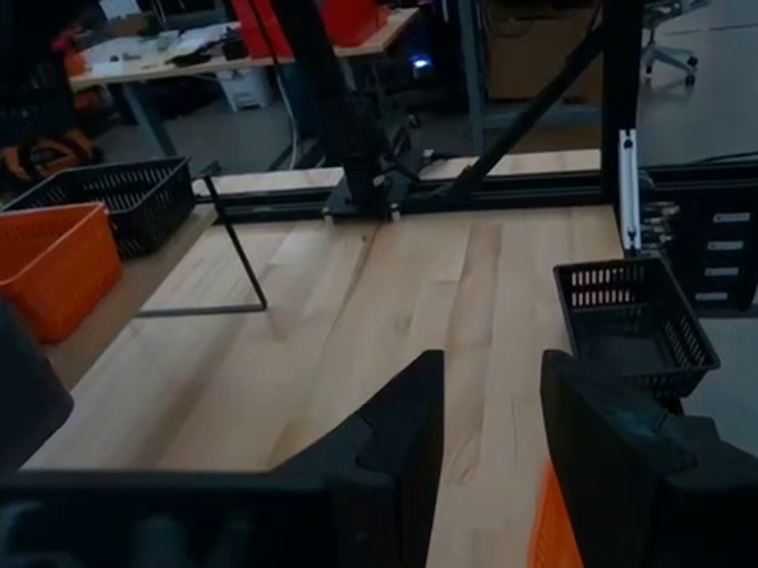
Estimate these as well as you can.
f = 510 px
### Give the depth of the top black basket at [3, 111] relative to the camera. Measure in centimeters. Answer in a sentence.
Its depth is about 34.0 cm.

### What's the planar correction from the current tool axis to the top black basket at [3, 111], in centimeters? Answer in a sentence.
Move 31.2 cm to the left and 5.2 cm up.

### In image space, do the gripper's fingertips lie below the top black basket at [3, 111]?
Yes.

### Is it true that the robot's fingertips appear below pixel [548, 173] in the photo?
Yes.

